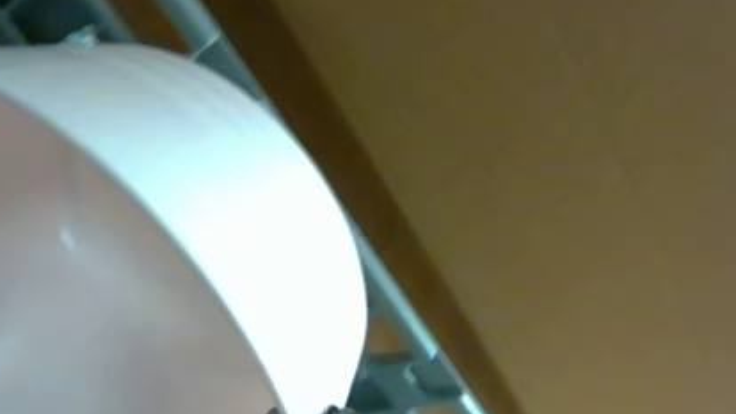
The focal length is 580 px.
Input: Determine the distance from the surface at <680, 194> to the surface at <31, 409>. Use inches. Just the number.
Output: 17.9
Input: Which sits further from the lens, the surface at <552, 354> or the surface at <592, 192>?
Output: surface at <552, 354>
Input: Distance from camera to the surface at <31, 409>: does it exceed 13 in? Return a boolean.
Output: False
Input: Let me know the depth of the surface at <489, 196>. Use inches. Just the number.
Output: 19.9
